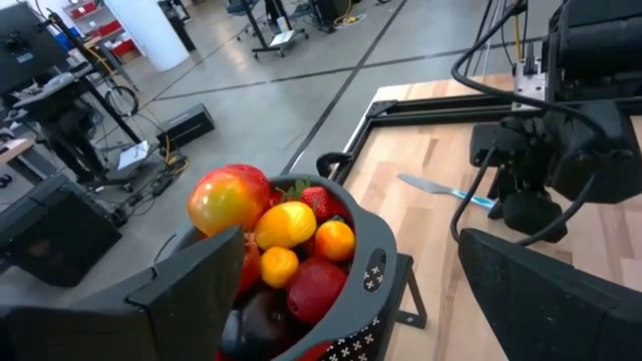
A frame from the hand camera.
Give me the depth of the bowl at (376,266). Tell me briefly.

From where the picture was taken, the bowl at (376,266) is about 22.3 cm away.

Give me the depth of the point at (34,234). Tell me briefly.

From where the picture was taken, the point at (34,234) is about 197.7 cm away.

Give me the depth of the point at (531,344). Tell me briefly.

From where the picture was taken, the point at (531,344) is about 7.5 cm away.

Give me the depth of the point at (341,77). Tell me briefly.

From where the picture was taken, the point at (341,77) is about 305.3 cm away.

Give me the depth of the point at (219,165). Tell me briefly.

From where the picture was taken, the point at (219,165) is about 269.0 cm away.

